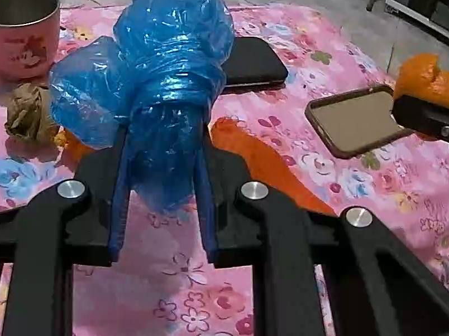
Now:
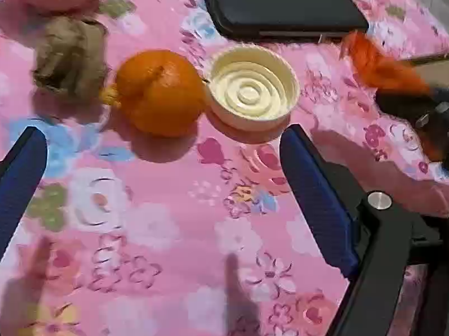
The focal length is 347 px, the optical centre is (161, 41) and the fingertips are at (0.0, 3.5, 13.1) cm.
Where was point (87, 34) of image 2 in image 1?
[43, 96]
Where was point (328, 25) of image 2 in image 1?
[248, 77]
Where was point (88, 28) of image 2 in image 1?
[43, 91]
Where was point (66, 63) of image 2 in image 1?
[29, 117]
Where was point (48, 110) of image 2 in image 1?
[18, 152]
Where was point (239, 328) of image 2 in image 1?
[159, 308]
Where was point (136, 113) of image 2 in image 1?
[79, 152]
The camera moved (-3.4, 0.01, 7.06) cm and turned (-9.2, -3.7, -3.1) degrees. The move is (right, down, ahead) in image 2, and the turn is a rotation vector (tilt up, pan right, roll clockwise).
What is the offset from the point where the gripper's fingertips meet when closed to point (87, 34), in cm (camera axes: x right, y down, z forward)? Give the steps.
In image 1: (43, 96)
Lens distortion: too large to triangulate
Depth ≈ 19.2 cm
Right of the camera = (x - centre x) · depth / focal length = (87 - 161) · 19.2 / 347 = -4.1 cm
Down from the camera = (y - centre y) · depth / focal length = (34 - 41) · 19.2 / 347 = -0.4 cm
From the fingertips = (right, down, depth) - fingertips = (-4.1, -0.4, 19.2) - (0.0, 3.5, 13.1) = (-4.1, -3.9, 6.1) cm
Would the fingertips close on that exact spot? no
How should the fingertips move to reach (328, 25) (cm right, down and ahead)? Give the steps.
In image 1: (248, 77)
Lens distortion: too large to triangulate
Depth ≈ 27.5 cm
Right of the camera ≈ 14.4 cm
Down from the camera ≈ -1.3 cm
From the fingertips = (right, down, depth) - fingertips = (14.4, -1.3, 27.5) - (0.0, 3.5, 13.1) = (14.4, -4.8, 14.4) cm
Would the fingertips close on that exact spot? no
